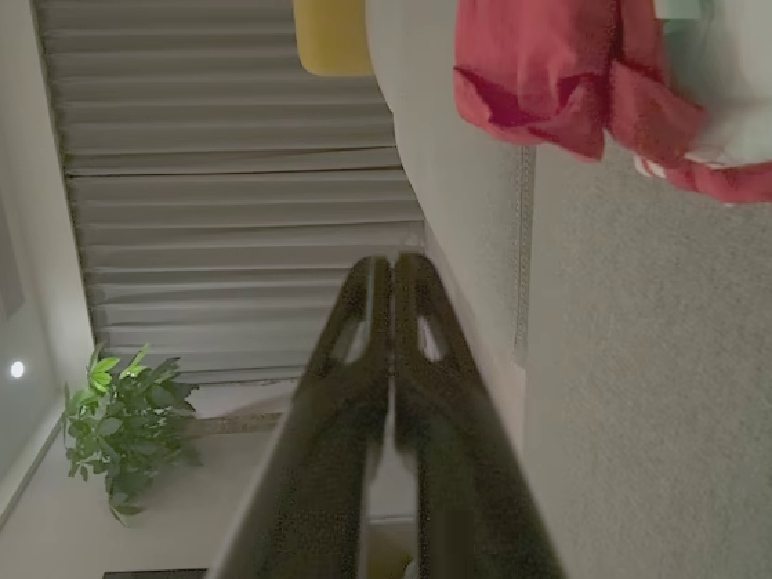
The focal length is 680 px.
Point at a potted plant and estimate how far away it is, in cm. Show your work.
Position in the image: (130, 411)
Edge pixels: (126, 367), (137, 511)
Size in the image = √((137 − 126)² + (511 − 367)²) = 144 px
True size ≈ 71.9 cm
Depth = focal length × true size / size in the image = 680 × 71.9 / 144 = 339.5 cm
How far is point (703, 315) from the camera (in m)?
0.201
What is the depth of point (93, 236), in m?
3.957
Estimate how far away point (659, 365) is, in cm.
22.9
